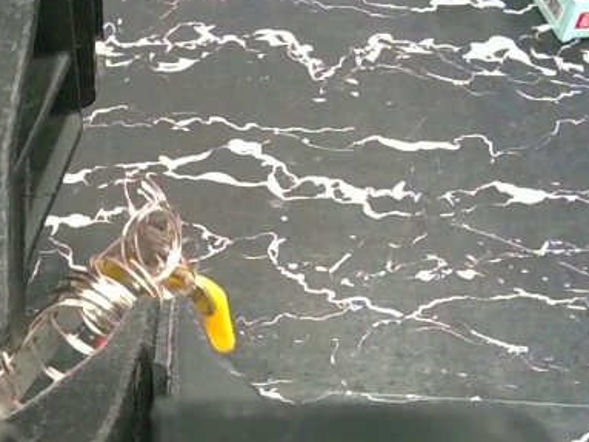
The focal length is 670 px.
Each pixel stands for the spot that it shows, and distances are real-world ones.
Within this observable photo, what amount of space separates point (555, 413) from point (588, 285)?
77 millimetres

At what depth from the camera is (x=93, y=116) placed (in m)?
0.418

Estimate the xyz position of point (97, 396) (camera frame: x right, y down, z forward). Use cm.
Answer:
(-2.5, 2.3, 8.3)

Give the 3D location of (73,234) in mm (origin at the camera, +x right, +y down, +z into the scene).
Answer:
(-125, 8, 364)

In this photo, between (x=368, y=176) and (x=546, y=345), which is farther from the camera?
(x=368, y=176)

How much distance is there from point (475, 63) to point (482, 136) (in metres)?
0.067

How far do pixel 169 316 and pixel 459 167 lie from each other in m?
0.318

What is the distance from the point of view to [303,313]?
0.347 meters

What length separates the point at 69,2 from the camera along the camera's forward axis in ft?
0.521

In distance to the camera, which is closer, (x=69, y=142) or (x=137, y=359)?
(x=137, y=359)

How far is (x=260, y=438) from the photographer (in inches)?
1.29

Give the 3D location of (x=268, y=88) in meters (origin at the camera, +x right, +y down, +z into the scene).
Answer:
(-0.019, -0.087, 0.442)

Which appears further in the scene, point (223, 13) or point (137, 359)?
point (223, 13)

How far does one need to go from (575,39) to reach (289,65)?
199mm

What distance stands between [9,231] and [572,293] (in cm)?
31.2

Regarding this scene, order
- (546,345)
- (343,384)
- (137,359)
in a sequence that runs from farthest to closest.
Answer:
(546,345) → (343,384) → (137,359)

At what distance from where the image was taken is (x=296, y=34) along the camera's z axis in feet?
1.563

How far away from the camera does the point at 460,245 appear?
38.0cm

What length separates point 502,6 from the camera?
20.03 inches

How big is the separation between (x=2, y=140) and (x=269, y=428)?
11.8 cm

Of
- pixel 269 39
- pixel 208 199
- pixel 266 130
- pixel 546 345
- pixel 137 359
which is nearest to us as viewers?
pixel 137 359

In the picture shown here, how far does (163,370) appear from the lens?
0.095 meters

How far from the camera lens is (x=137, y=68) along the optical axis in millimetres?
447
